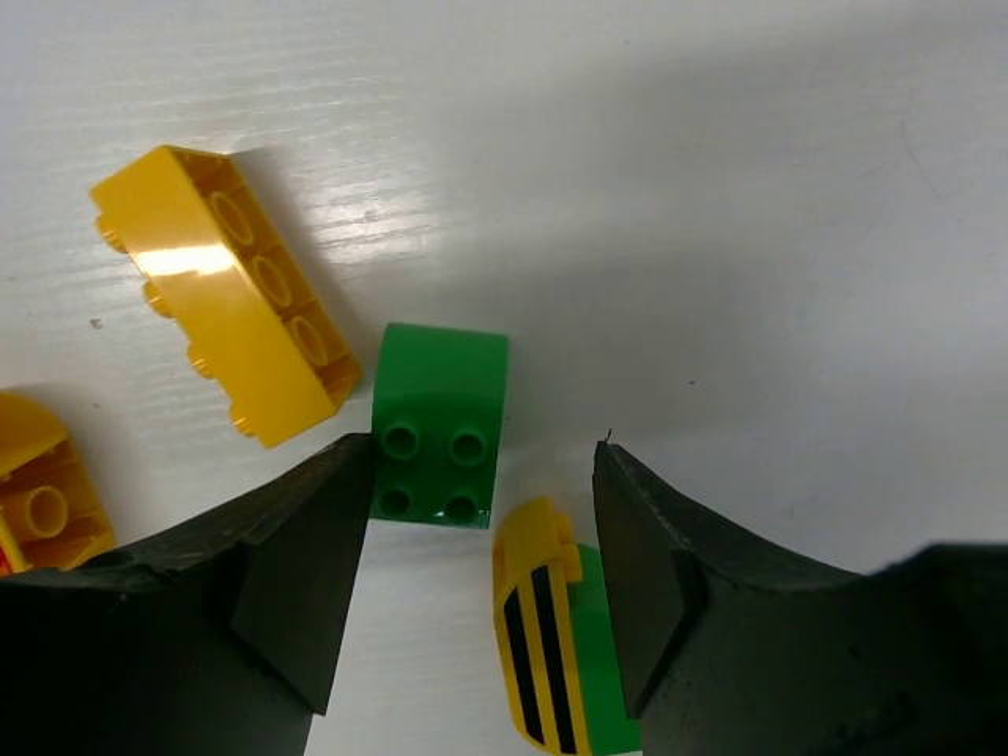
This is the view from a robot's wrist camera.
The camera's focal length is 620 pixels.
Looking at this picture, how long is the green lego brick seen at <443, 377>? (Unit: cm) Answer in JSON. -> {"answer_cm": 4.7}
How far should the jaws open to grab the green lego brick seen at <443, 377>? (Unit: cm) Answer in JSON. -> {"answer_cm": 2.9}
Give me the depth of the green lego brick seen at <443, 377>. (Unit: cm) Answer in JSON. -> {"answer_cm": 14.4}
